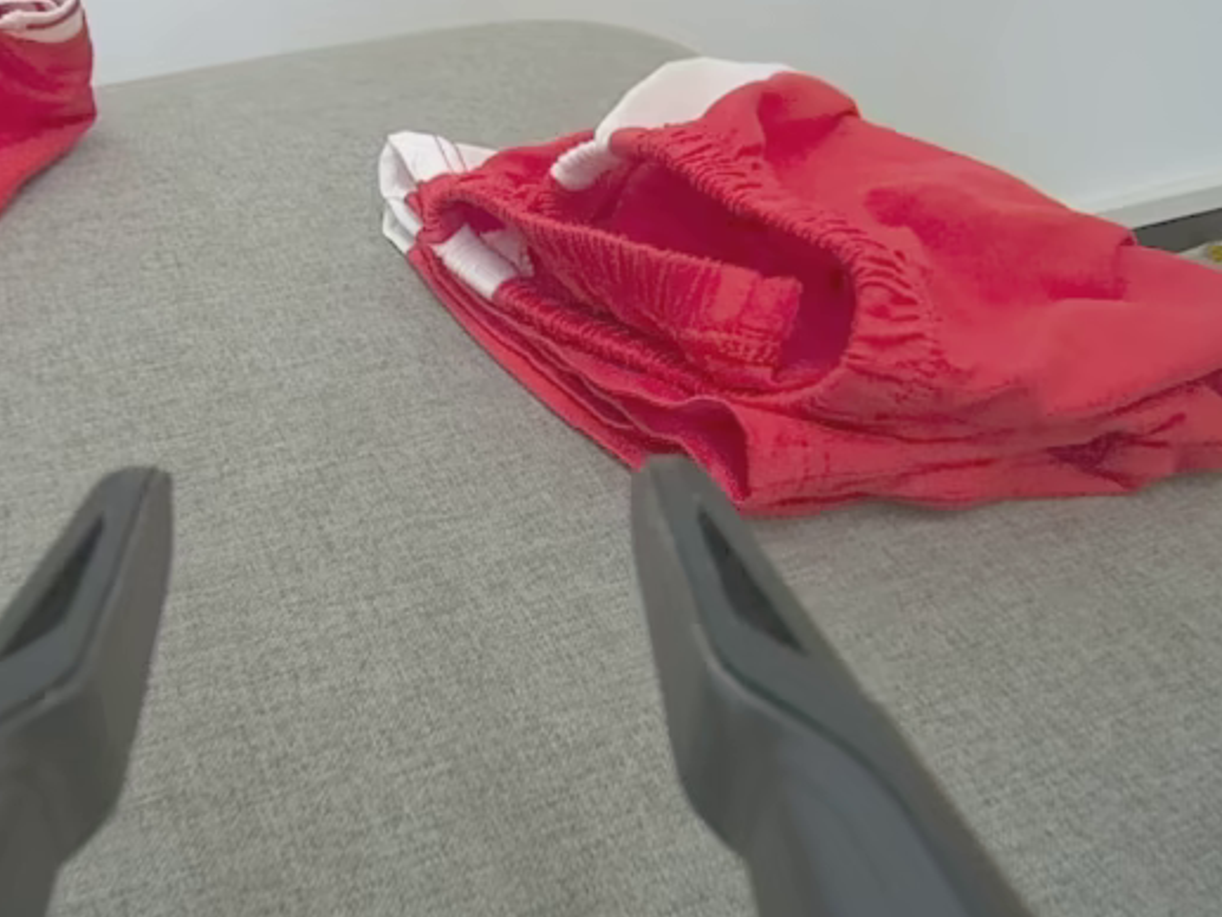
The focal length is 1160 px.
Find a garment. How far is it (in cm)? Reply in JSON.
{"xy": [783, 298], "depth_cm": 22.7}
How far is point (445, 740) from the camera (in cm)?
19.7
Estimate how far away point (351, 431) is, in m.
0.26
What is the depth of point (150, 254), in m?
0.32
